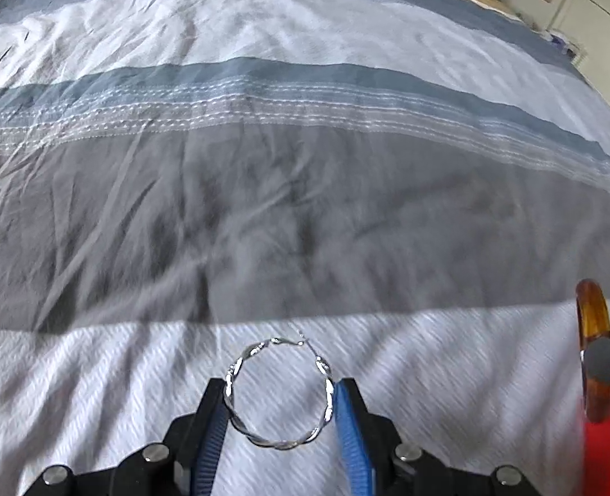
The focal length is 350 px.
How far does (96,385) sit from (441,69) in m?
0.47

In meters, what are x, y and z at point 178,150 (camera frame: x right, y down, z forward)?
(-0.088, -0.071, 0.228)

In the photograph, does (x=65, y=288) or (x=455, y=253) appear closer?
(x=65, y=288)

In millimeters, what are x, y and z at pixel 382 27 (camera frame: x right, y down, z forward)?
(115, -324, 420)

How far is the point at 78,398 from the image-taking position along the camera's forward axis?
13.7 centimetres

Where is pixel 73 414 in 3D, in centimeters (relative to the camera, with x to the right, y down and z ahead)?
(-11.8, 8.1, 13.2)

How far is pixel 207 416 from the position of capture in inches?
3.43

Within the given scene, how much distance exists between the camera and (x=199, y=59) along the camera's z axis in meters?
0.30

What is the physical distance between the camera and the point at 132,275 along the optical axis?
178 millimetres

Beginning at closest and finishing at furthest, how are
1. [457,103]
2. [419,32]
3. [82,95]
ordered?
[82,95]
[457,103]
[419,32]

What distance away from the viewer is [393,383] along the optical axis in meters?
0.17

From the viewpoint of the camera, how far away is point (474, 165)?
11.16 inches

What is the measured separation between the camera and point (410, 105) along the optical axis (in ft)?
1.01

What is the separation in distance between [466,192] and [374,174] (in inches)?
3.30

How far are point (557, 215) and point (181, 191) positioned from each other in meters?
0.34

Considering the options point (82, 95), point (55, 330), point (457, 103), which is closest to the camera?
point (55, 330)

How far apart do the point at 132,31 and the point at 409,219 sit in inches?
15.25

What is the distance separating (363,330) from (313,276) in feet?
0.14

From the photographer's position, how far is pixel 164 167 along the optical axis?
219 mm

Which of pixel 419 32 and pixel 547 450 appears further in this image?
pixel 419 32

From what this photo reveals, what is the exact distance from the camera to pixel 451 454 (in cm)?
15.5

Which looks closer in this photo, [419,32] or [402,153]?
[402,153]

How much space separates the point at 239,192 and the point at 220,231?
32mm
